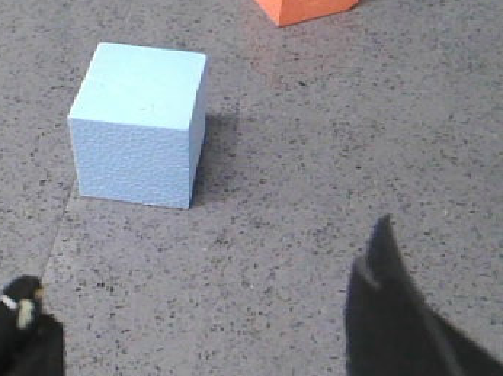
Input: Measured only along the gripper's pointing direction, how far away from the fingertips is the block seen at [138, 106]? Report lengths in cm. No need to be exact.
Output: 23 centimetres
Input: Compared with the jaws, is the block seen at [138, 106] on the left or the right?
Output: left
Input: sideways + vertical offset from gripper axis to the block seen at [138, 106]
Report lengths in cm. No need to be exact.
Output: left 3 centimetres, then down 4 centimetres
